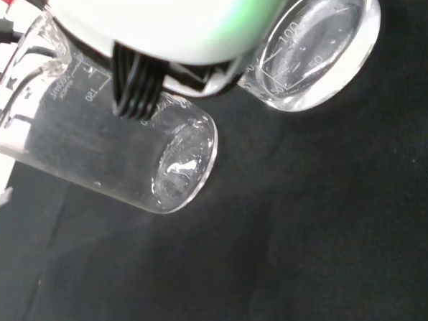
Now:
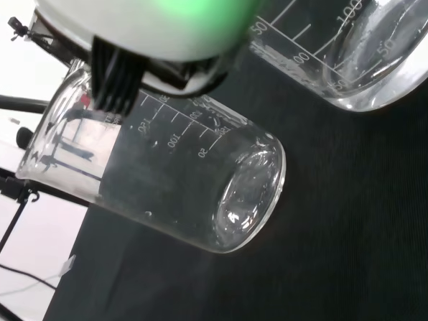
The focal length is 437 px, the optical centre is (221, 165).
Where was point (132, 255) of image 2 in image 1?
[74, 199]
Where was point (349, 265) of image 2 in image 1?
[257, 239]
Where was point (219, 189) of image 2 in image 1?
[157, 156]
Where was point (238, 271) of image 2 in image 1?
[173, 230]
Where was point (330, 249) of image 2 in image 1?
[245, 224]
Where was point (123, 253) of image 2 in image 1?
[65, 195]
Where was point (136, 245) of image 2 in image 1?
[78, 190]
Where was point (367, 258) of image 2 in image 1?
[270, 236]
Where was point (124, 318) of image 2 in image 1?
[68, 256]
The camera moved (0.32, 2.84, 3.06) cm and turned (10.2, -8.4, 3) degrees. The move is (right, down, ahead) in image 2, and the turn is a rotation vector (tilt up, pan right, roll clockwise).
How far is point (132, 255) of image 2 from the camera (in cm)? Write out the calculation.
In image 1: (74, 199)
Lens distortion: small
Corrected for the turn = (74, 199) rotated by (-10.2, 8.4, -3) degrees = (143, 283)
Disparity in y = 283 - 255 = 28 px
Pixels from centre = 283 - 165 = 118 px
Depth = (focal length * move down - pixels from centre * move ahead) / disparity = (437 * 2.84 - 118 * 3.06) / 28 = (1241.08 - 361.08) / 28 = 880 / 28 = 31.4 cm
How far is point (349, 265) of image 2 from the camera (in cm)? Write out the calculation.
In image 1: (257, 239)
Lens distortion: small
Corrected for the turn = (257, 239) rotated by (-10.2, 8.4, -3) degrees = (333, 322)
Disparity in y = 322 - 265 = 57 px
Pixels from centre = 322 - 165 = 157 px
Depth = (focal length * move down - pixels from centre * move ahead) / disparity = (437 * 2.84 - 157 * 3.06) / 57 = (1241.08 - 480.42) / 57 = 760.66 / 57 = 13.3 cm
